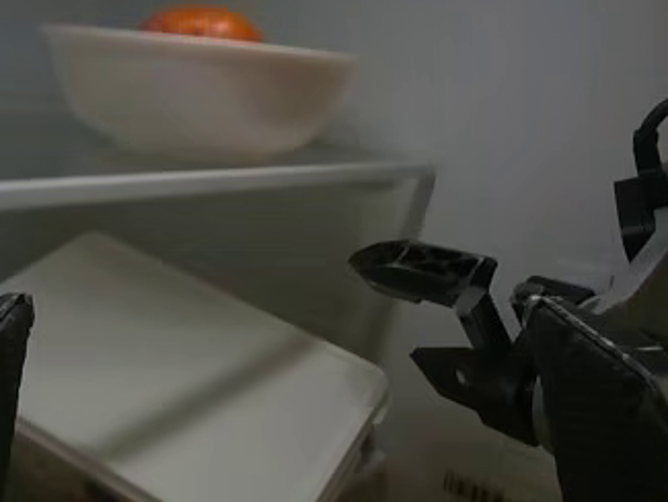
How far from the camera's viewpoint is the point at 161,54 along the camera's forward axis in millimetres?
354

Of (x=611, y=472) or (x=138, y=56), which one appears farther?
(x=138, y=56)

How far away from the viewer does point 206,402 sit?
397mm

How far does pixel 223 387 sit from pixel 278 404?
0.093 feet

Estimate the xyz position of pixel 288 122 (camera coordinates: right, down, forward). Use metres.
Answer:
(-0.022, -0.061, 0.395)

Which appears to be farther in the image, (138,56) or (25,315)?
(138,56)

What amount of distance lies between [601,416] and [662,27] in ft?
1.203

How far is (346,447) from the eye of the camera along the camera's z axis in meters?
0.400

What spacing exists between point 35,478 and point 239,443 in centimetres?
10.3

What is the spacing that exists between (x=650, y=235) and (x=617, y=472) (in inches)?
10.06

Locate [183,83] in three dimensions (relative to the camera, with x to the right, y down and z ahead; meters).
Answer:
(-0.066, -0.074, 0.362)

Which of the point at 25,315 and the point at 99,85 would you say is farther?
the point at 99,85

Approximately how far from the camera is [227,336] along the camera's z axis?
1.447 ft

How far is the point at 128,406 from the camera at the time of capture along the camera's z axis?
1.236 feet

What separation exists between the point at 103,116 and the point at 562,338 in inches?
12.32

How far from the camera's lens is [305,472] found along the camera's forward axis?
1.235ft

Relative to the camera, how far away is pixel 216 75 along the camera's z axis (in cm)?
36.2

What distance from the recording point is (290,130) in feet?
1.315

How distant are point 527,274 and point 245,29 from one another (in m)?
0.195

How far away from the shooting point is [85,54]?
359 millimetres

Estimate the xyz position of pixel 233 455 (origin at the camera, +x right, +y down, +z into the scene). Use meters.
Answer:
(-0.046, 0.091, 0.372)
